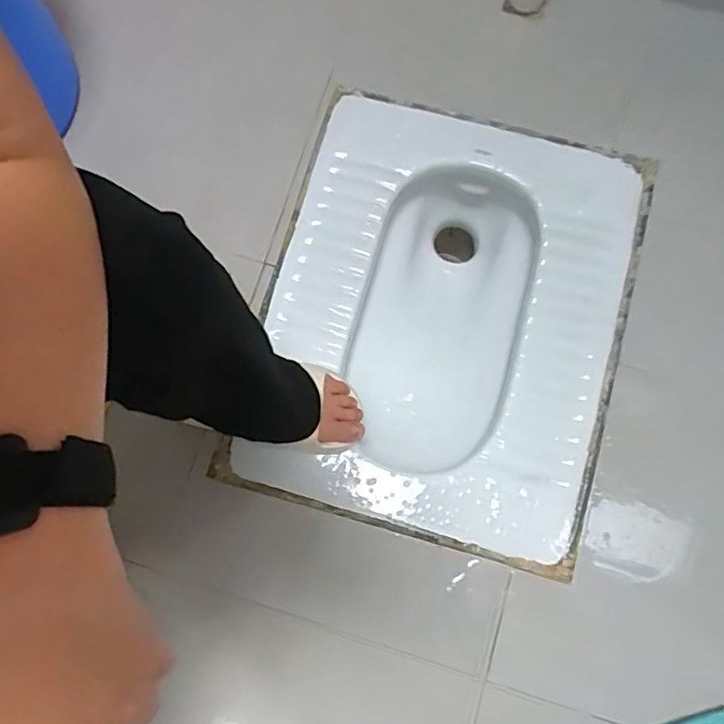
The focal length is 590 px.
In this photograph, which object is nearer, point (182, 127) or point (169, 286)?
point (169, 286)

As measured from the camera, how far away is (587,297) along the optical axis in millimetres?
758

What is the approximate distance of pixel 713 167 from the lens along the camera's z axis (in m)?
1.022

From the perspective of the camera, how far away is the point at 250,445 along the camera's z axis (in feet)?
2.348

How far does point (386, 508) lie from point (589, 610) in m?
0.255

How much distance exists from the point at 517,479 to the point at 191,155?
2.849 ft

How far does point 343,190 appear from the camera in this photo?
0.786m

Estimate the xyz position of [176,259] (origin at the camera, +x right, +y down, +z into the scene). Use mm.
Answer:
(-181, -100, 571)

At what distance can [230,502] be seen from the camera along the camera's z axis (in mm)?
696

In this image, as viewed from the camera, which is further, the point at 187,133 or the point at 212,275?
the point at 187,133

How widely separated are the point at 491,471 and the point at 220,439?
334mm

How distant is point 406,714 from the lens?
646 mm

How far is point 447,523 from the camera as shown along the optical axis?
0.712 metres

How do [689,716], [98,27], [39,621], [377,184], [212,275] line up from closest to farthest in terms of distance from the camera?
[39,621]
[212,275]
[689,716]
[377,184]
[98,27]

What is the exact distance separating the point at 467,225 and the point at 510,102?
15.59 inches

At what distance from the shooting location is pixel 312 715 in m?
0.652

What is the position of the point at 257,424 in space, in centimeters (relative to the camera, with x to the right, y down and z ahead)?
(-11.8, 7.0, 65.9)

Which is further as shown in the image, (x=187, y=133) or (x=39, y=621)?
(x=187, y=133)

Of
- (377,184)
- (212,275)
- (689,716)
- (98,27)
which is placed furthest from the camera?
(98,27)

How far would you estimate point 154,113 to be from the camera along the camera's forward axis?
1129mm

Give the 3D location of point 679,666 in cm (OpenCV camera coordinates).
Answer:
(34.7, 33.3, 64.0)

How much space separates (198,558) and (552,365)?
1.597ft

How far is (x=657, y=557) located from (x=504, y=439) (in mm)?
210
